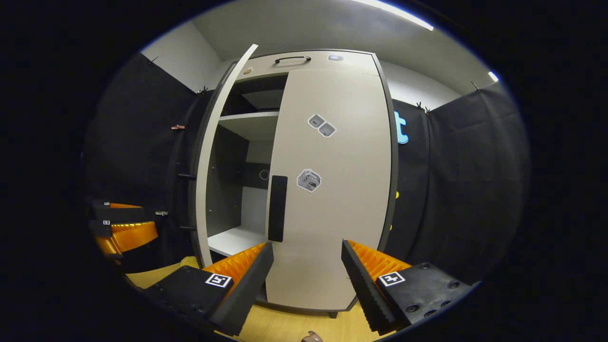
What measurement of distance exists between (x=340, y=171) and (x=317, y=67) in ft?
1.174

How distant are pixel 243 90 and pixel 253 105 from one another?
0.151 metres

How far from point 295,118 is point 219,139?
0.308 metres

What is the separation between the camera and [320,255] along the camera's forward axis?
0.281 metres

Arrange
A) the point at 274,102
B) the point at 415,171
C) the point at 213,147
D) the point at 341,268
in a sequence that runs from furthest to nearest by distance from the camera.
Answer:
the point at 415,171, the point at 274,102, the point at 213,147, the point at 341,268

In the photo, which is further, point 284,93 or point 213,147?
point 213,147

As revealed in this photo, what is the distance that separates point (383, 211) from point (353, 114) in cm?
24.2

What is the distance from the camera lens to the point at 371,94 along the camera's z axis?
11.53 inches

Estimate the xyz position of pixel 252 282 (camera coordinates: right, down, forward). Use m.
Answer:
(-0.037, 0.087, 0.078)

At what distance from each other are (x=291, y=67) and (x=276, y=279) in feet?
2.202

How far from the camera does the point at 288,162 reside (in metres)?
0.302

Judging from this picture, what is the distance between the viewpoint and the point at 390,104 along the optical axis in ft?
0.933

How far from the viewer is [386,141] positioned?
281mm

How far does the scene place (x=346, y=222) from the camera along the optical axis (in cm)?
28.1

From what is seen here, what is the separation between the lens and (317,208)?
29.0 centimetres

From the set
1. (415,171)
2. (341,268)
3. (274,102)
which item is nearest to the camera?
(341,268)

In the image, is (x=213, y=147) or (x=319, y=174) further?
(x=213, y=147)

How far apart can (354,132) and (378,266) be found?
0.277 meters

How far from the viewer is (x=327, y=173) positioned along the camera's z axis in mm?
292

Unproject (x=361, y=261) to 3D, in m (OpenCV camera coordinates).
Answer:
(0.044, 0.077, 0.095)

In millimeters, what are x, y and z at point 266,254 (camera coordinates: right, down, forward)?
(-36, 87, 124)

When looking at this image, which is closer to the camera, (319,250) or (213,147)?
(319,250)

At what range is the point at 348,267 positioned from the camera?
10.9 cm
